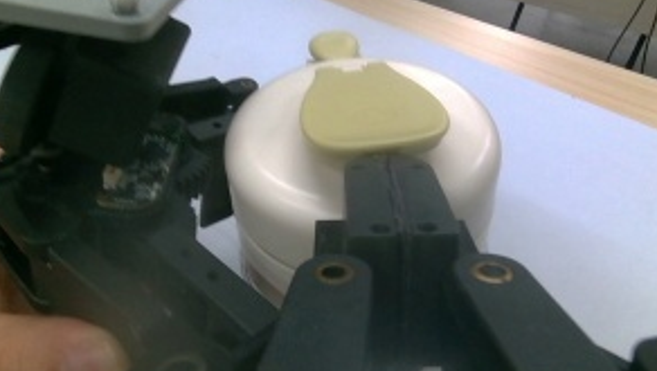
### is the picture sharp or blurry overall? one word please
blurry

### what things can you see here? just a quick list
lidded container, black gripper parts, a hand, table, cables

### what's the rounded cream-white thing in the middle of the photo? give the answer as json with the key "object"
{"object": "lidded container"}

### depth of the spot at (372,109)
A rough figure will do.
0.11 m.

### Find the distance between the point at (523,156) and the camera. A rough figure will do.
0.29 m.

